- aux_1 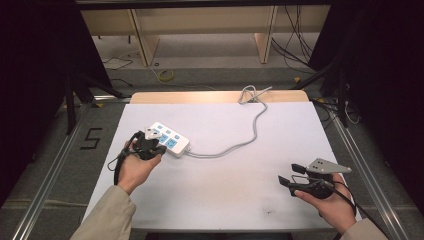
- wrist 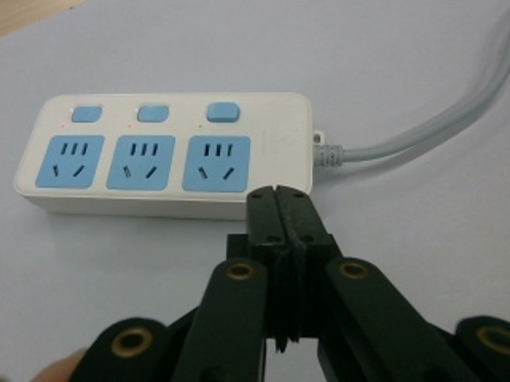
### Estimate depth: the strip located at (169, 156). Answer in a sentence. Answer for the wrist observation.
Its depth is about 18.8 cm.

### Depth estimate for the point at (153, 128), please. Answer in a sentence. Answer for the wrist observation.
It's roughly 19.7 cm from the lens.

